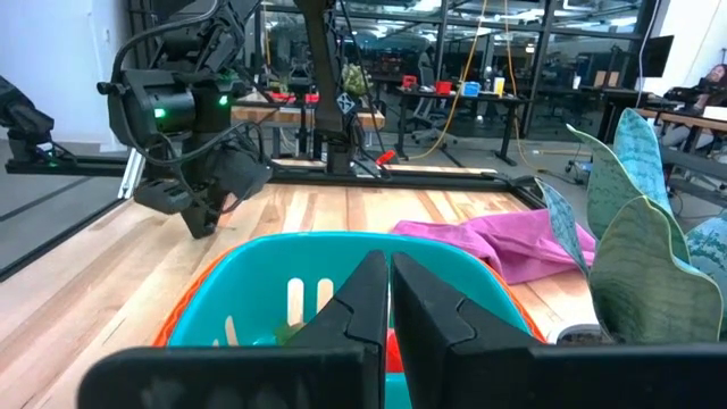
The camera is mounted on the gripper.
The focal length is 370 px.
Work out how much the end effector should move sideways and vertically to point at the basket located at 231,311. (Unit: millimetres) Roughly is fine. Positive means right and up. -113, -127
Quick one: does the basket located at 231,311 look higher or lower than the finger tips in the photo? lower
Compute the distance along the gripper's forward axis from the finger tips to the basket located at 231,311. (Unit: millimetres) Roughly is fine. 148
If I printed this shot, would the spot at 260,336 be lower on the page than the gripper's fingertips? yes
